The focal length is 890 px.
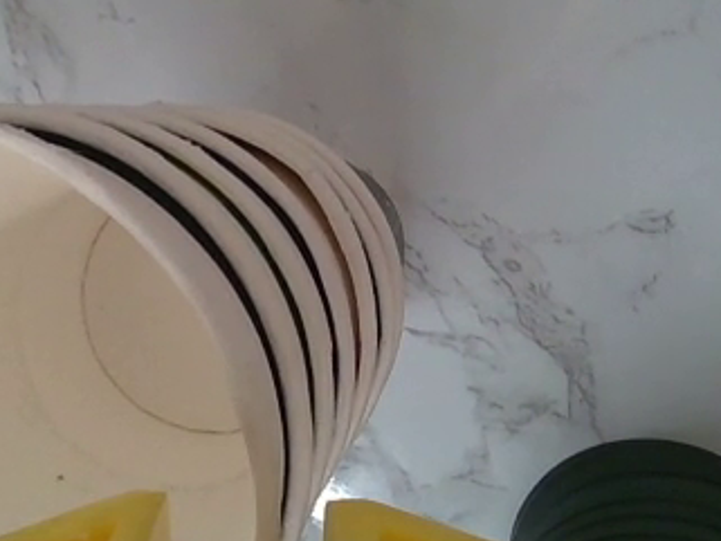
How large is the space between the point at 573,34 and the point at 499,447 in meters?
0.14

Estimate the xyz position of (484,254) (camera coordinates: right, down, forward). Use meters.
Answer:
(0.040, -0.006, 0.301)

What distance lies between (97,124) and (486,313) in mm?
207

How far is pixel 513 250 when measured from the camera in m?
0.30

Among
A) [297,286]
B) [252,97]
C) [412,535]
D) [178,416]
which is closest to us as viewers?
[412,535]

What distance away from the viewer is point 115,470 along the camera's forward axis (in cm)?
18.1

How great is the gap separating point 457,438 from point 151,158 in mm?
220

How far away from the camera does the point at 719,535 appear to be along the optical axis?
0.24m

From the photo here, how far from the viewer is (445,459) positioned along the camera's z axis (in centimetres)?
31.3

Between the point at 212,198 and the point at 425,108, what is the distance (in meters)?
0.19

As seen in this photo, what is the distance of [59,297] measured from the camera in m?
0.19

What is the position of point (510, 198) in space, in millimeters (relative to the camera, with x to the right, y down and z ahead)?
(48, -24, 297)

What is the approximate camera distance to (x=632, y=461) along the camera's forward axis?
0.931 ft

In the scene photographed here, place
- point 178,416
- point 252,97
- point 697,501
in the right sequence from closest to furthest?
1. point 178,416
2. point 697,501
3. point 252,97

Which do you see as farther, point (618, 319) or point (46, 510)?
point (618, 319)

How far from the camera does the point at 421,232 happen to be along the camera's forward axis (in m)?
0.30

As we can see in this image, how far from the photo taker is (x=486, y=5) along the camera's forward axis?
289mm

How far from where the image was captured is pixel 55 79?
0.32m

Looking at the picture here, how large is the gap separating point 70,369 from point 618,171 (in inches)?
7.21

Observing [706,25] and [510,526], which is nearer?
[706,25]

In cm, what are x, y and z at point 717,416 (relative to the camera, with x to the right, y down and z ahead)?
(11.0, 4.5, 29.6)

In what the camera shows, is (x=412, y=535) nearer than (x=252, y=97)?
Yes

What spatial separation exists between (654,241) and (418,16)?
0.10m
